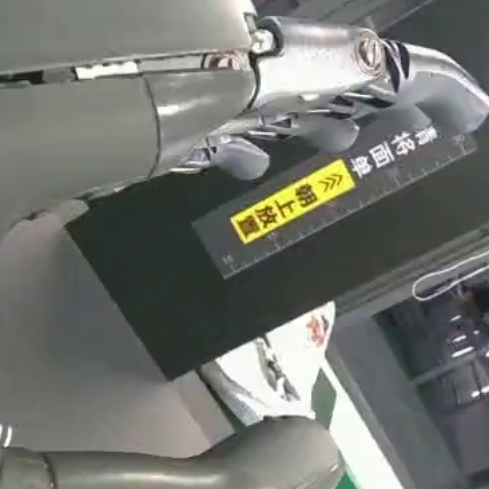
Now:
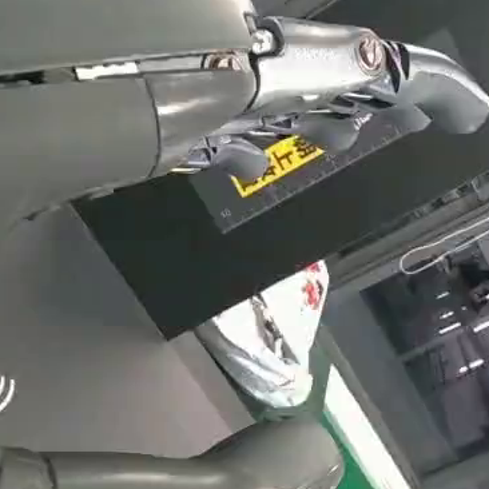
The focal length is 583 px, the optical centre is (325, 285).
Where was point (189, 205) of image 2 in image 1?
[190, 248]
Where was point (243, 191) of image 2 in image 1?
[245, 238]
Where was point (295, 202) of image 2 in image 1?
[297, 248]
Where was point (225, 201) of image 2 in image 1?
[226, 246]
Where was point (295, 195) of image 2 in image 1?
[298, 242]
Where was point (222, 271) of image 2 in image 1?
[224, 314]
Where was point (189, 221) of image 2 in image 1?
[192, 264]
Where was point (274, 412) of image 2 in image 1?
hidden
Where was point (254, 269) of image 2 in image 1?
[255, 312]
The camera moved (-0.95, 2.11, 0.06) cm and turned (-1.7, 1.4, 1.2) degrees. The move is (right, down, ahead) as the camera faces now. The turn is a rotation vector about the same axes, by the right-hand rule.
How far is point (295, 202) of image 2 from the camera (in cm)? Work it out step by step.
Same point in image 1: (297, 248)
Lens distortion: small
Corrected for the turn = (297, 248) rotated by (1.7, -1.4, -1.2) degrees = (282, 231)
Parallax in y = 231 - 202 = 29 px
Pixels from centre = 231 - 285 = -54 px
Depth = (focal length * move down - pixels from centre * move ahead) / parallax = (583 * 2.11 - (-54) * 0.06) / 29 = (1230.13 - (-3.24)) / 29 = 1233.37 / 29 = 42.5 cm
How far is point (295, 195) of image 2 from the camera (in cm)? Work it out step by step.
Same point in image 1: (298, 242)
Lens distortion: small
Corrected for the turn = (298, 242) rotated by (1.7, -1.4, -1.2) degrees = (283, 225)
Parallax in y = 225 - 195 = 30 px
Pixels from centre = 225 - 285 = -60 px
Depth = (focal length * move down - pixels from centre * move ahead) / parallax = (583 * 2.11 - (-60) * 0.06) / 30 = (1230.13 - (-3.6)) / 30 = 1233.73 / 30 = 41.1 cm
